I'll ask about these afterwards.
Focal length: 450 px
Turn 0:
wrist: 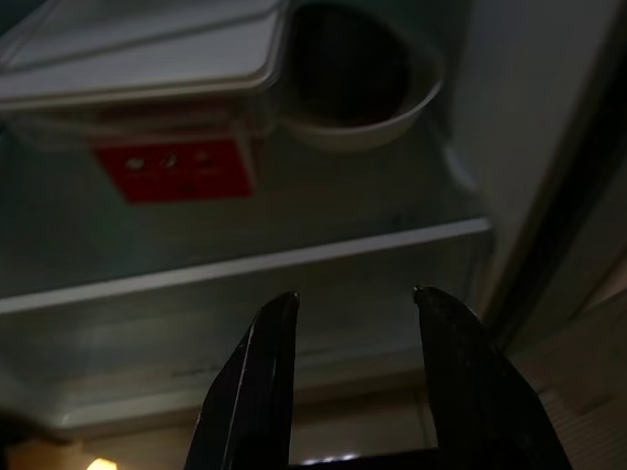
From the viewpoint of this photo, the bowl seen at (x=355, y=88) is 13.6 in away.
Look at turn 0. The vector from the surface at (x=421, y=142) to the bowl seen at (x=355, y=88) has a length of 2.8 in.
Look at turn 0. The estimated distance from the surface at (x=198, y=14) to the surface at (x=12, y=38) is 5.8 in.
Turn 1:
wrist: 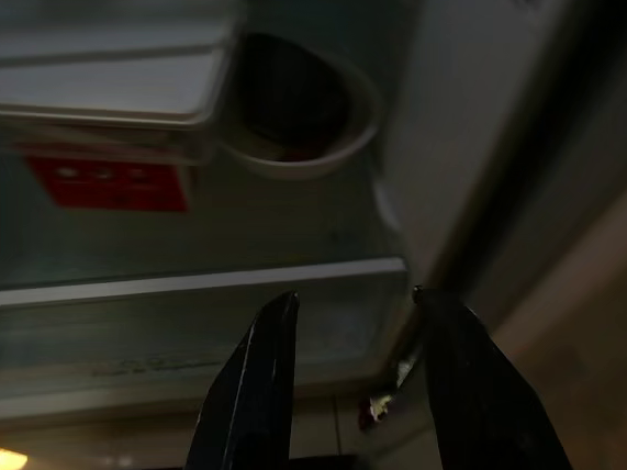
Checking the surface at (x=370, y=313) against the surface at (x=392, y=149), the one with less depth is the surface at (x=392, y=149).
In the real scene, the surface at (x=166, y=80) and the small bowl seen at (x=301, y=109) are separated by 4.8 in, point to point.
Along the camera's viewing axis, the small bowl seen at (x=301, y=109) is 14.4 in out.
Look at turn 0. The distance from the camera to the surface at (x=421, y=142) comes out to 14.5 in.
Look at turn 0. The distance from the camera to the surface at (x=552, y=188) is 9.4 in.
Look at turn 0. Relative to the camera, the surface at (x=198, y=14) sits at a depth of 11.3 in.
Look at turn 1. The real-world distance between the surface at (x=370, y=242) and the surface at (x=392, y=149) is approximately 3.7 in.
